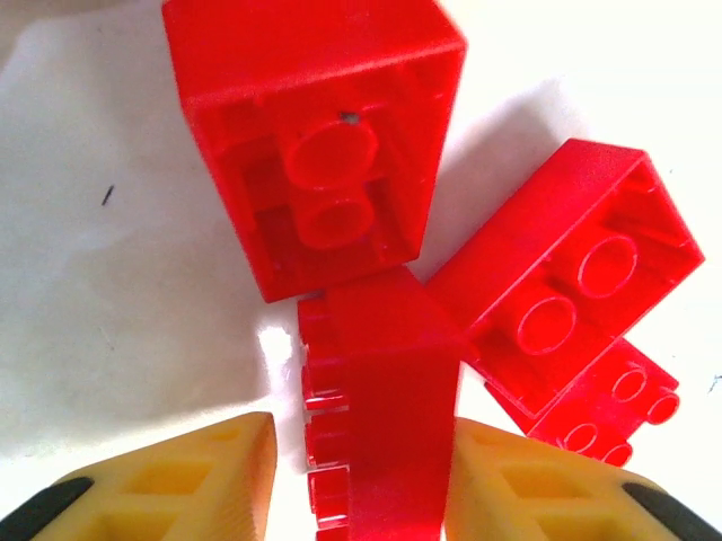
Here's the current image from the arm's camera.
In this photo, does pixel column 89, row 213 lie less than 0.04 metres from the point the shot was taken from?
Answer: No
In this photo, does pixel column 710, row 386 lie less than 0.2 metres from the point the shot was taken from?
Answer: Yes
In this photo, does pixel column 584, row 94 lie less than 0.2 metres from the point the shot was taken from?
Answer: Yes
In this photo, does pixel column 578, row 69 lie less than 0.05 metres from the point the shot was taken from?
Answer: No
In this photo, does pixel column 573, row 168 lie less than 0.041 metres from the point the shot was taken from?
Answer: No
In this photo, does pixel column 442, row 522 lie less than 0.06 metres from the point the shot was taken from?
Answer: No
